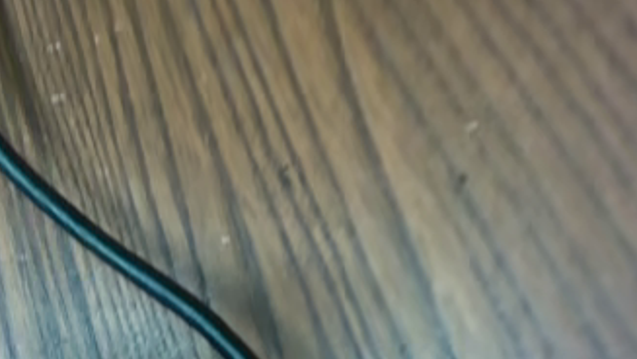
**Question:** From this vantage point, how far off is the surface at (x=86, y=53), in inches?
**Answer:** 5

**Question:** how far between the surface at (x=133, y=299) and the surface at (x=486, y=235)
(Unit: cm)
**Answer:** 7

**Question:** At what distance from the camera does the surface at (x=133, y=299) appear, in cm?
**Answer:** 12

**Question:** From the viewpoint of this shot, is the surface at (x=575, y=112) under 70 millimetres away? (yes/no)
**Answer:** no

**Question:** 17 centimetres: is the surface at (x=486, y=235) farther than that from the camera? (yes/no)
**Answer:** no

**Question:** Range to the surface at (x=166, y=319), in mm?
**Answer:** 120

